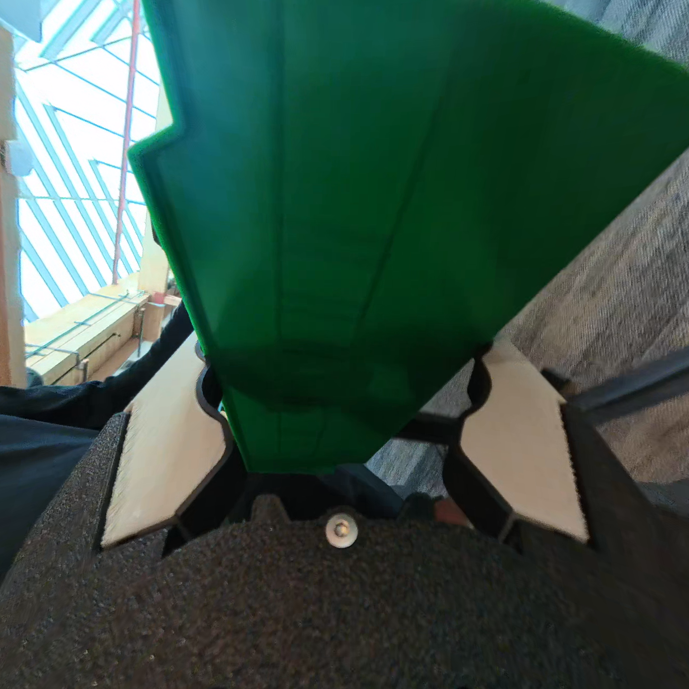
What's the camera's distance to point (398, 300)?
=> 8.8 centimetres
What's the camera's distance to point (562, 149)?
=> 5.8 centimetres
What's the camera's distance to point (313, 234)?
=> 7.0 centimetres
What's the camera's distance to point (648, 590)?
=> 4.8 centimetres
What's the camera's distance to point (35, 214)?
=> 486.8 centimetres
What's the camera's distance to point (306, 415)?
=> 14.3 centimetres
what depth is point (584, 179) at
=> 6.3 centimetres
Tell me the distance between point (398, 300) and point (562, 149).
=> 4.8 centimetres
